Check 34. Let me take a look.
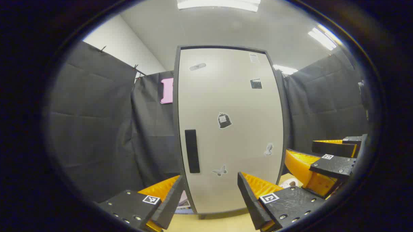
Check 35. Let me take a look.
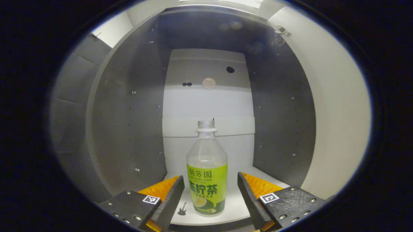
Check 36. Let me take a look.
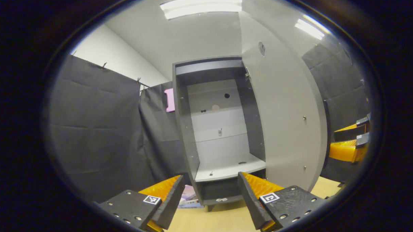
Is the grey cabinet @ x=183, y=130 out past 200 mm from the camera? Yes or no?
yes
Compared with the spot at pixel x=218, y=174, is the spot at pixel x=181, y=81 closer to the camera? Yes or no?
no
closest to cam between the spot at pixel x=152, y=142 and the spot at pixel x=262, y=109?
Closer: the spot at pixel x=262, y=109
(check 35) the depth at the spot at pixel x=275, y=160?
Somewhere near 272 mm.
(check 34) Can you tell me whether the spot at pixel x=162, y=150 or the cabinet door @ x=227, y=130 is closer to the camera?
That's the cabinet door @ x=227, y=130.
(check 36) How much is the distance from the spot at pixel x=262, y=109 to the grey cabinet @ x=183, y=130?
Estimated: 365 mm.
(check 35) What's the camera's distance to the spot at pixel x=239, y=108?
It's roughly 431 mm from the lens.
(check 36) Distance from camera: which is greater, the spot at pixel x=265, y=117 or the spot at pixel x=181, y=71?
The spot at pixel x=181, y=71, by depth.
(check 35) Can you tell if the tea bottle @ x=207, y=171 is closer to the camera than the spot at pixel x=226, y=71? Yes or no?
yes
